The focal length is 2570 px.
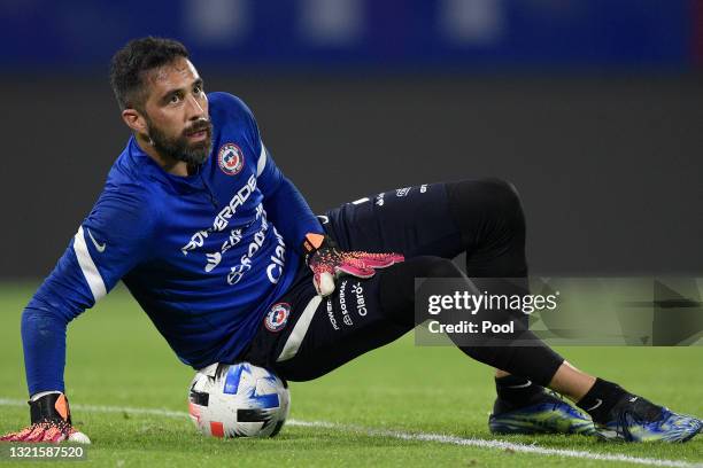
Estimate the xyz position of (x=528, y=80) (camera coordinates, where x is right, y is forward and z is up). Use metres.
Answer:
(1.98, 28.69, 1.71)

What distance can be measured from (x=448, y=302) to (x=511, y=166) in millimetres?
21293

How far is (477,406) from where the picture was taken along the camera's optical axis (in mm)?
12383

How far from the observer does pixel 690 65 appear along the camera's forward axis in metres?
26.7

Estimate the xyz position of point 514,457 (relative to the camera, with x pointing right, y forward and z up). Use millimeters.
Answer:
(539, 8516, -741)

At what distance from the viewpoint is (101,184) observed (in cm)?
3114

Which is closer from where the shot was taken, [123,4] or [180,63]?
[180,63]

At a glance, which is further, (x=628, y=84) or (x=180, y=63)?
(x=628, y=84)

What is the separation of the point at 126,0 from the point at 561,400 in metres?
17.0

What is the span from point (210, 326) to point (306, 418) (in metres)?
1.82

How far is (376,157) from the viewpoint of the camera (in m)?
30.9

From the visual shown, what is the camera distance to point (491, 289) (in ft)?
32.2

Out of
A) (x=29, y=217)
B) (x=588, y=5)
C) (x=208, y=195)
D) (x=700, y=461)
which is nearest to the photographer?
(x=700, y=461)

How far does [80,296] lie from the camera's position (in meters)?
9.08

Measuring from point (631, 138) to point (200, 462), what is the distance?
854 inches

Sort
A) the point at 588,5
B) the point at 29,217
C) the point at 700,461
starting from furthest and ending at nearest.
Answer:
the point at 29,217
the point at 588,5
the point at 700,461

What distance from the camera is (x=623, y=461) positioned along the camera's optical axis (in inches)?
322

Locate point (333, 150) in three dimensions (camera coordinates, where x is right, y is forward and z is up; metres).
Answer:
(-0.22, 31.11, 1.01)

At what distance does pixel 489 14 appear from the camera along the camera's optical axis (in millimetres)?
26250

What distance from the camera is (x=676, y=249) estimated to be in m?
29.6

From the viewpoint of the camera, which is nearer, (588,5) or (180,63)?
(180,63)

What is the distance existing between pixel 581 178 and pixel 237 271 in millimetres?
20116

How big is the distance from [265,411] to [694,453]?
5.95 ft
